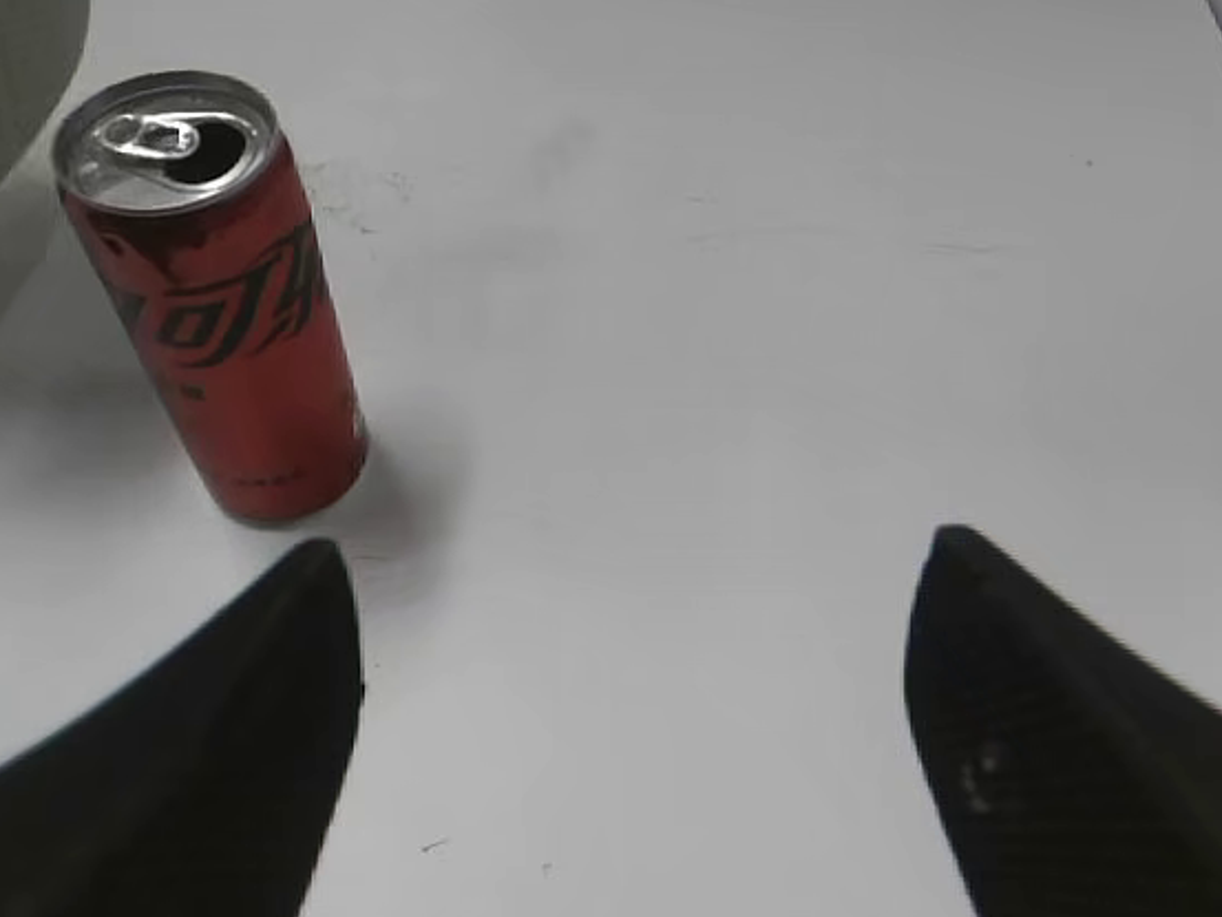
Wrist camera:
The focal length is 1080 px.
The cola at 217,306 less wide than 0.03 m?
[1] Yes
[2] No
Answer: 2
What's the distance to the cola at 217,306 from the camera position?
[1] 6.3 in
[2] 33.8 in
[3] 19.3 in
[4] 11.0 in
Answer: 4
